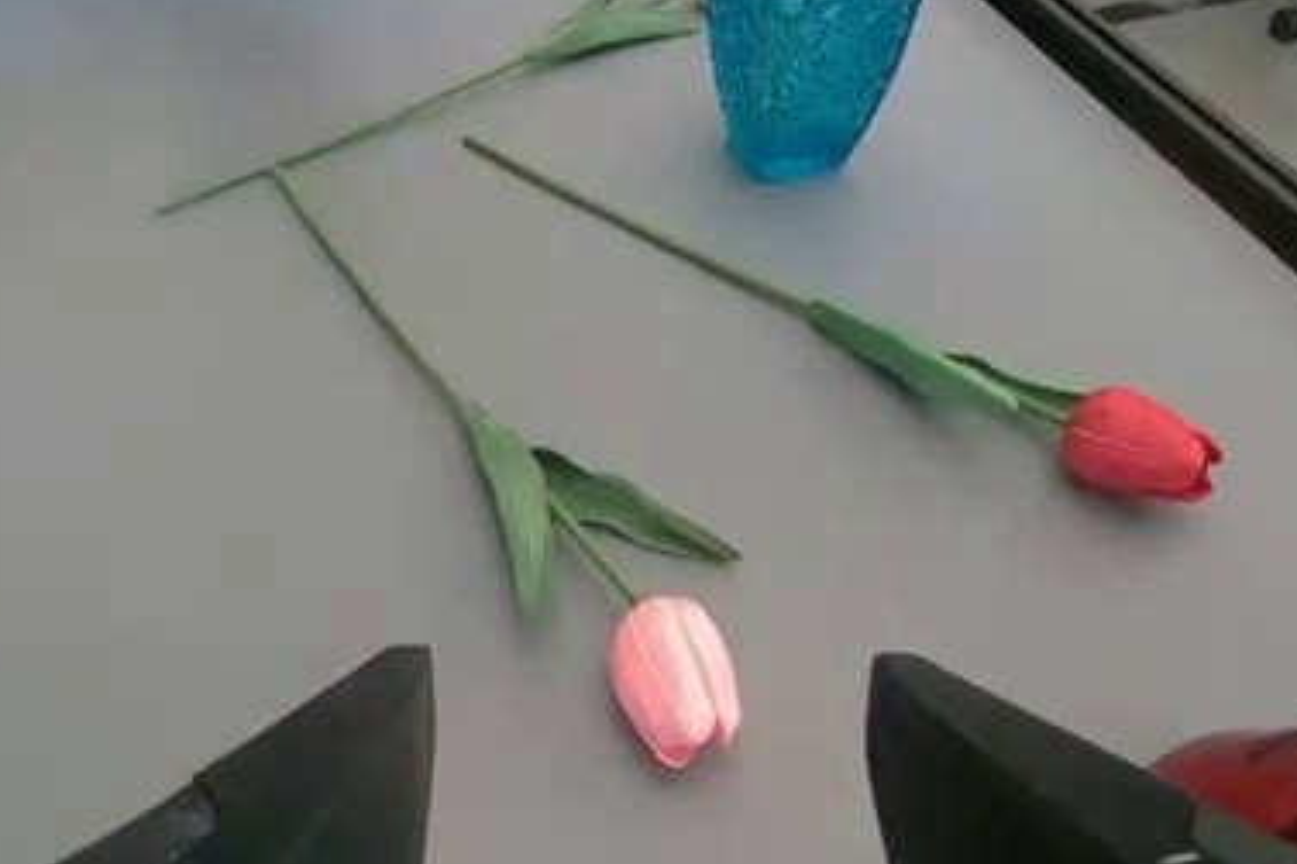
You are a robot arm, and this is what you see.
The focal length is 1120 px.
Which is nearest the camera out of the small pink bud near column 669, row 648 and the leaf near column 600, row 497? The small pink bud
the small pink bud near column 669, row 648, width 3.3cm
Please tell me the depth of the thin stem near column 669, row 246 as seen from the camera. 45.3cm
